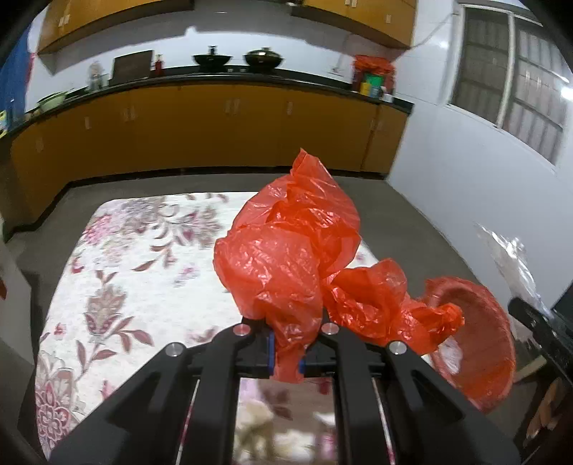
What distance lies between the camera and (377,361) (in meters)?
0.063

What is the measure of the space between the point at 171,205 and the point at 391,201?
1.761m

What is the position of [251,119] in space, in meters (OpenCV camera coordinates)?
(-0.232, -0.801, 1.387)

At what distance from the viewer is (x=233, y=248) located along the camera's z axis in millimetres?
88

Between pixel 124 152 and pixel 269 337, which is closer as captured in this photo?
pixel 269 337

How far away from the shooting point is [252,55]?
1.219 m

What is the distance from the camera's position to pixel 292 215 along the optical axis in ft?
0.365

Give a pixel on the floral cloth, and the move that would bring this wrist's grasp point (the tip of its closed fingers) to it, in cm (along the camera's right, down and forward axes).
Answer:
(143, 272), offset (-20.9, 2.2, 14.2)

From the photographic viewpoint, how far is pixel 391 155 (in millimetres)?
1843

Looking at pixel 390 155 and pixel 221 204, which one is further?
pixel 390 155

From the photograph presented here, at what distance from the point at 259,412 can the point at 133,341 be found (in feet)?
0.542

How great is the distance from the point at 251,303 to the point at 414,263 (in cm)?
134.0

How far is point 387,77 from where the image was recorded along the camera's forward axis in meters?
1.576

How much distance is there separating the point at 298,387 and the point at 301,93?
5.348ft

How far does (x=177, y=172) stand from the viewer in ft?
5.015

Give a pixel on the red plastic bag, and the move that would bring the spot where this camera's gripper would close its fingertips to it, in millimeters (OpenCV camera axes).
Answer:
(289,258), offset (2, -25, -46)

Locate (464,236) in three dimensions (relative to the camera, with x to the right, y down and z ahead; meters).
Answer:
(1.321, 0.021, 1.220)

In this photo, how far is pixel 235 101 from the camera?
1.270 metres

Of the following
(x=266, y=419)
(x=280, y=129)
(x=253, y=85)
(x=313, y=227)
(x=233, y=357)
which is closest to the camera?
(x=233, y=357)
